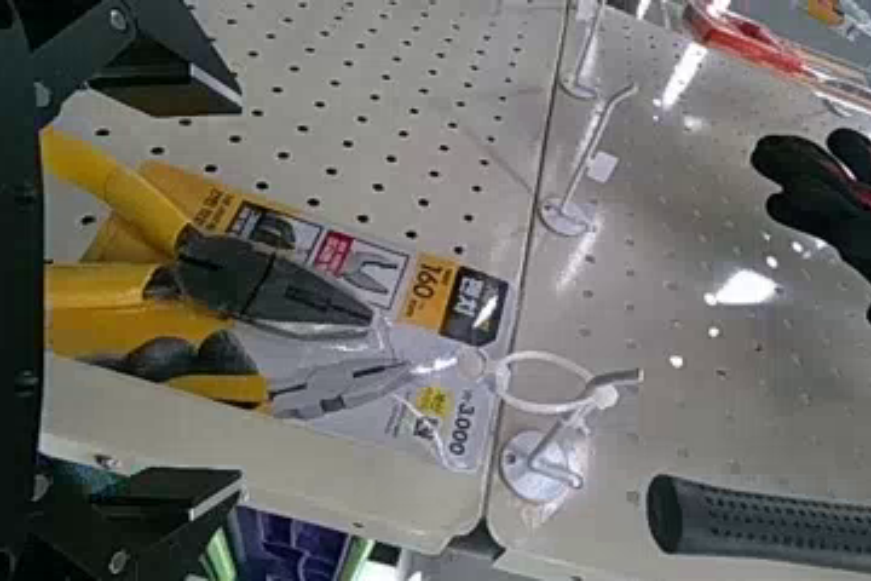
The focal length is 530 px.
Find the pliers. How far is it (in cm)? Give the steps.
Location: (330, 388)
Opposite edges: (272, 403), (410, 368)
Size in pixels = sqrt((410 - 272)**2 + (403 - 368)**2) = 142 px
True size ~ 4.2 cm
Depth = focal length * true size / size in pixels = 530 * 4.2 / 142 = 15.7 cm
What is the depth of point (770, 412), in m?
0.299
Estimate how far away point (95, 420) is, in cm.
19.9
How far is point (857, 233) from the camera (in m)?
0.267
